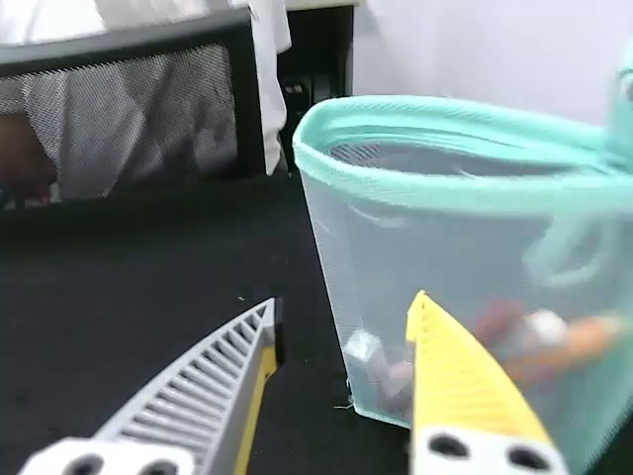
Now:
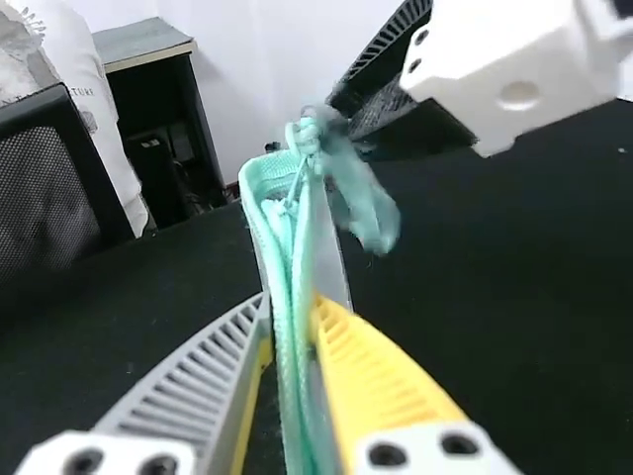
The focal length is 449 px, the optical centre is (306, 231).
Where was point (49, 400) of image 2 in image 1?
[165, 302]
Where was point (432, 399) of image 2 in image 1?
on the gripper
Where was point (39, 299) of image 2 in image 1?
[174, 206]
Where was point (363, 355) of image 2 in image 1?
on the gripper
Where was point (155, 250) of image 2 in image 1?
[289, 193]
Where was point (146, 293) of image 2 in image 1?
[272, 231]
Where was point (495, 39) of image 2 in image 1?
out of view
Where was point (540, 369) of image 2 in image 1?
out of view
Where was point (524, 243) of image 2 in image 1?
out of view
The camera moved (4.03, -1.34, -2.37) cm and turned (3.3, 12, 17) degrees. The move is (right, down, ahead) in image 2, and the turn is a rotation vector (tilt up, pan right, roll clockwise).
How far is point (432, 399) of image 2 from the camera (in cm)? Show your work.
Same point in image 1: it moves with the camera, so can't triangulate
Depth ≈ 8.2 cm
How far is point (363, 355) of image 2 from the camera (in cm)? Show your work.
Same point in image 1: it moves with the camera, so can't triangulate
Depth ≈ 9.6 cm
